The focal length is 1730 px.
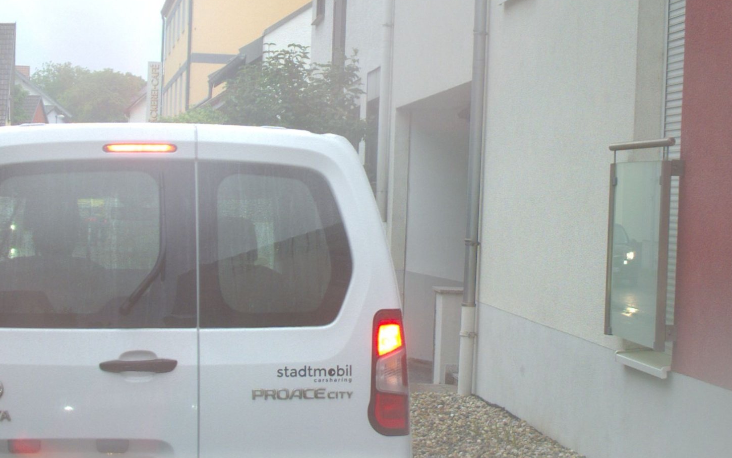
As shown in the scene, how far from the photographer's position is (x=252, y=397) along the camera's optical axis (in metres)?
5.49

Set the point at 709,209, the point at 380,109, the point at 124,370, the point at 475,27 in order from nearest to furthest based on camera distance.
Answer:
the point at 124,370 → the point at 709,209 → the point at 475,27 → the point at 380,109

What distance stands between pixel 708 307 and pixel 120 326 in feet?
12.0

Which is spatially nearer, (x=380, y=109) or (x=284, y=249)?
(x=284, y=249)

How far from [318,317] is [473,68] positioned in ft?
32.7

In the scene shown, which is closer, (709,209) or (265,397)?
(265,397)

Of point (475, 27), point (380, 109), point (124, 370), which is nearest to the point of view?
point (124, 370)

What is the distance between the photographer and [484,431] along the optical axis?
1188 centimetres

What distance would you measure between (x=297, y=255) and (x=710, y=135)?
3.36 m

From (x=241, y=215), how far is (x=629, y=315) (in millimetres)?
4395

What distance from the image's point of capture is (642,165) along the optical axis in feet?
31.3

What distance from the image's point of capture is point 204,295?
5553 mm

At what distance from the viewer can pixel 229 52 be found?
54152 mm

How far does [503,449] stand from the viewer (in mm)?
11033

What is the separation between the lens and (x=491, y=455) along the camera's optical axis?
10767mm

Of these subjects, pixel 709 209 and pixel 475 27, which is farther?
pixel 475 27

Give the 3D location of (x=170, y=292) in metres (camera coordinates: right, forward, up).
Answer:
(-0.62, 5.51, -0.20)

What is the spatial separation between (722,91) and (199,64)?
5163 cm

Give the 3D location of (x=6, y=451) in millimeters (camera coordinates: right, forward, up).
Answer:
(-1130, 5414, -697)

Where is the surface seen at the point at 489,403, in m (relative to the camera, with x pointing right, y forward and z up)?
(0.97, 13.58, -1.36)

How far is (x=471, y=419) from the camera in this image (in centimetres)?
1244

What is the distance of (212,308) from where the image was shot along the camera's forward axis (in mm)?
5502

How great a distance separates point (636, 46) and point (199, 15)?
5126cm
